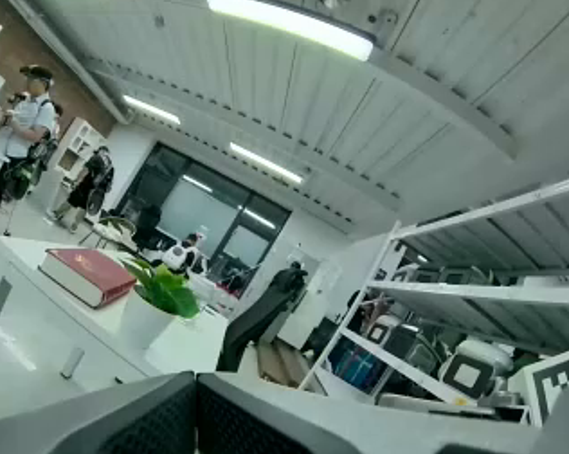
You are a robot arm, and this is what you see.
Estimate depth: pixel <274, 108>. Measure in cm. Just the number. 328
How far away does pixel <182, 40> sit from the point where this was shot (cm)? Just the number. 262
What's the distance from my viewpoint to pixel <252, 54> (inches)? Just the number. 100
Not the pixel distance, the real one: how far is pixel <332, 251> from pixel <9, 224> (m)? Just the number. 5.10
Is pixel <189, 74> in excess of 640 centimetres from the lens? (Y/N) N
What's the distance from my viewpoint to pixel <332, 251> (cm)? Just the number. 529
